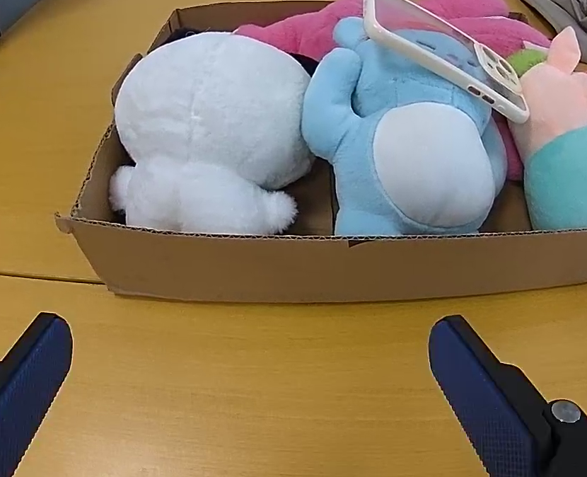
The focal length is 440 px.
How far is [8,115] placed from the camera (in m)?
0.465

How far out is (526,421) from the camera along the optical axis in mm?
70

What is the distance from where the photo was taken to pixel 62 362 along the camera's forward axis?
9.8cm

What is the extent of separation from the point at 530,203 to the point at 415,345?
0.148 metres

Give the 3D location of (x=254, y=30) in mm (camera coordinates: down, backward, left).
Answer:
(-224, -434, 39)

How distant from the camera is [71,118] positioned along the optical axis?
1.486ft

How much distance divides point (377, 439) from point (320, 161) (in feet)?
0.794

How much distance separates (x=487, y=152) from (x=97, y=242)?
29.3cm

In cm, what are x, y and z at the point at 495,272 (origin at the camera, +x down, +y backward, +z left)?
(2.7, -28.1, -14.1)

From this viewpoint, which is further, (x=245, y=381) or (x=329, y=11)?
(x=329, y=11)

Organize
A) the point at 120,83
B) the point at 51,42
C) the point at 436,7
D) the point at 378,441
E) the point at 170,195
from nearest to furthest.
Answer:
the point at 378,441, the point at 170,195, the point at 120,83, the point at 436,7, the point at 51,42

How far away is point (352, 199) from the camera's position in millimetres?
281

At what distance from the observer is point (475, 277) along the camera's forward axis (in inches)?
11.11

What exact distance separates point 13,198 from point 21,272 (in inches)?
3.97

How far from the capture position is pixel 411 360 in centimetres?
28.0

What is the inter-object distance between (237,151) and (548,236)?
21.1 centimetres

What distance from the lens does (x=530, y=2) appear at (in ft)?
2.182

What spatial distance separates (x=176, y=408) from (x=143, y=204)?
0.465ft

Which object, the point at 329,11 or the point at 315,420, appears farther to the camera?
the point at 329,11

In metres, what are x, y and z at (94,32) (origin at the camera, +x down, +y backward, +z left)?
(-0.337, -0.610, 0.328)

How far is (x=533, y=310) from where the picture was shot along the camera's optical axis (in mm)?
300

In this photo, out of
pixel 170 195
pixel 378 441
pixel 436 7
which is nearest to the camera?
pixel 378 441

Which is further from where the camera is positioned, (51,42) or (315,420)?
(51,42)
